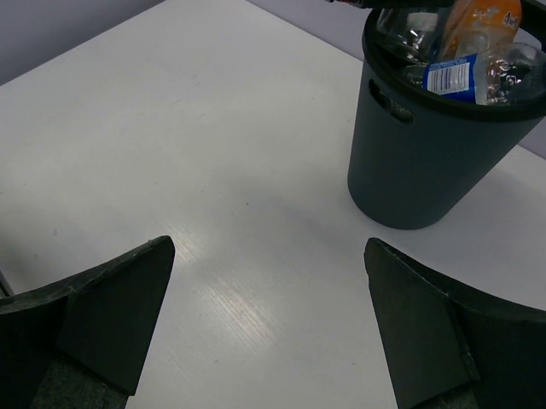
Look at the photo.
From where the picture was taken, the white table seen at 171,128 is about 59.1 cm away.
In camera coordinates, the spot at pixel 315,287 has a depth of 43.8 cm.
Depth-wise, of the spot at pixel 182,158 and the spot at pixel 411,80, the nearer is the spot at pixel 411,80.
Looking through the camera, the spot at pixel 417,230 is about 47.4 cm away.
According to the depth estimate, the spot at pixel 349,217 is 48.8 cm from the camera.
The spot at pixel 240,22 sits 74.8 cm from the camera.
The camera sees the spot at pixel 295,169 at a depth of 53.5 cm.
